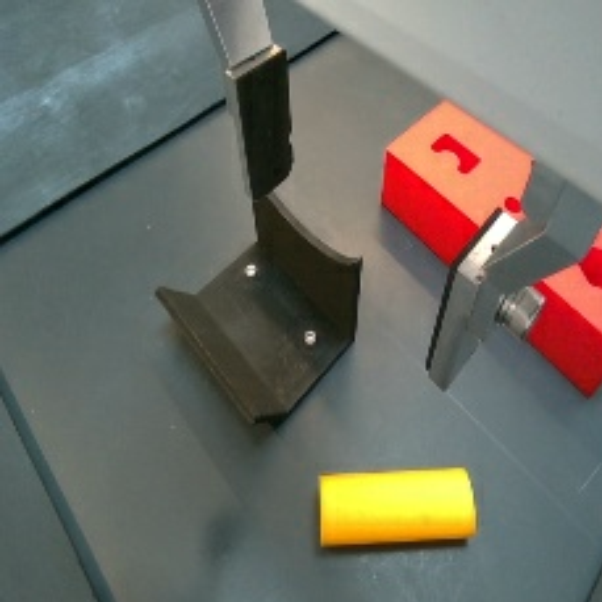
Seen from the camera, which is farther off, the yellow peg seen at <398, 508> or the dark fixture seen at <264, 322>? The dark fixture.
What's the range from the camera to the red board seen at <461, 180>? Around 35.8 cm.
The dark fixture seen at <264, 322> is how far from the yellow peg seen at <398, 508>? Around 15.6 cm.
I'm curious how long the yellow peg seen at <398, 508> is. Around 9.9 cm.
